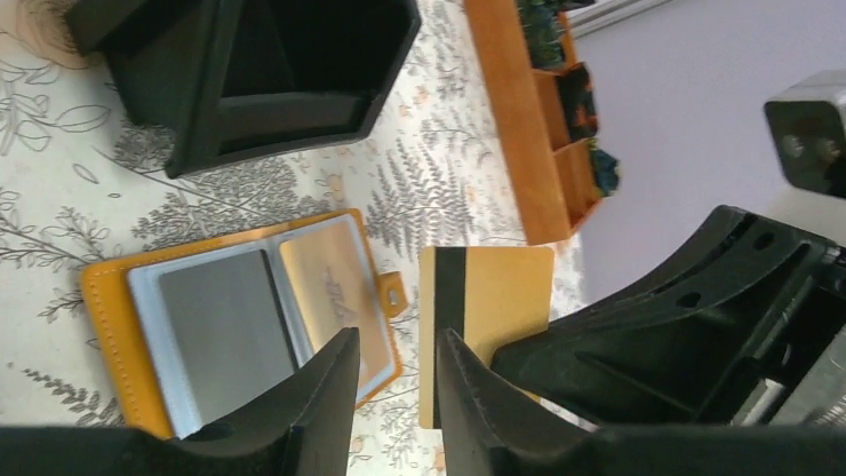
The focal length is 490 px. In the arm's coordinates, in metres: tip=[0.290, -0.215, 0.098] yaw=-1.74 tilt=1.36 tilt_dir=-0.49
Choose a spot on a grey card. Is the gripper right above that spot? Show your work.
Grey card: pixel (220, 294)
Going straight down, the gripper lands at: (225, 360)
Error right in the image ~ -0.006 m
Error up in the image ~ 0.025 m
Image right, in the arm's axes = (cos(yaw), sin(yaw)) = (cos(-1.74), sin(-1.74)) = (-0.168, -0.986)
Image up, in the arm's axes = (-sin(yaw), cos(yaw)) = (0.986, -0.168)
Move = error right * image right + error up * image up = -0.006 * (-0.168, -0.986) + 0.025 * (0.986, -0.168) = (0.026, 0.002) m
Target = tip + move = (0.290, -0.215) + (0.026, 0.002) = (0.316, -0.213) m
Distance to move = sqrt(0.026**2 + 0.002**2) = 0.026 m
Lined up (within 0.02 m)? 0.026 >= 0.02, so no
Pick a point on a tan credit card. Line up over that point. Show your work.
Tan credit card: pixel (324, 256)
Going straight down, the gripper lands at: (225, 360)
Error right in the image ~ 0.049 m
Error up in the image ~ 0.057 m
Image right, in the arm's axes = (cos(yaw), sin(yaw)) = (cos(-1.74), sin(-1.74)) = (-0.168, -0.986)
Image up, in the arm's axes = (-sin(yaw), cos(yaw)) = (0.986, -0.168)
Move = error right * image right + error up * image up = 0.049 * (-0.168, -0.986) + 0.057 * (0.986, -0.168) = (0.048, -0.058) m
Target = tip + move = (0.290, -0.215) + (0.048, -0.058) = (0.338, -0.273) m
Distance to move = sqrt(0.048**2 + (-0.058)**2) = 0.075 m
Lined up already (within 0.02 m)? 0.075 >= 0.02, so no
